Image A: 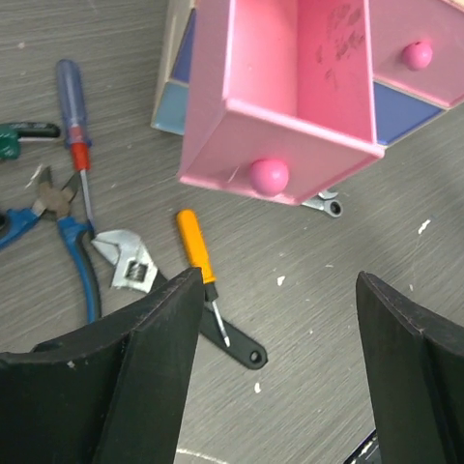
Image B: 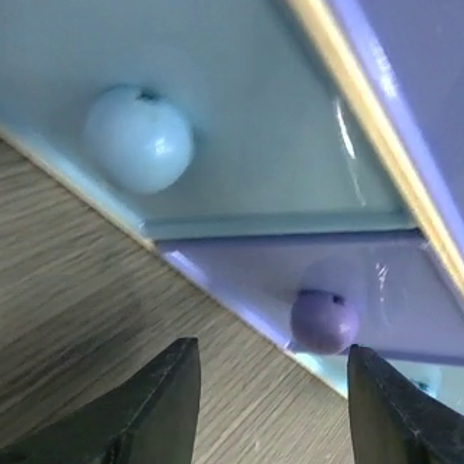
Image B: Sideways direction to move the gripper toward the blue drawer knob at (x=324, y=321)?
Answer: Right
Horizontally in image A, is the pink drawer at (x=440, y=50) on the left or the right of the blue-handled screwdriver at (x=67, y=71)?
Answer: Right
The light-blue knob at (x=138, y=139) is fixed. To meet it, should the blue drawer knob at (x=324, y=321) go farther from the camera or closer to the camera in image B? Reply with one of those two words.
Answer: Closer
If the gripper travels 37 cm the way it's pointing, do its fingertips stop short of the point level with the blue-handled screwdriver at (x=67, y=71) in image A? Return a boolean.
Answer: False
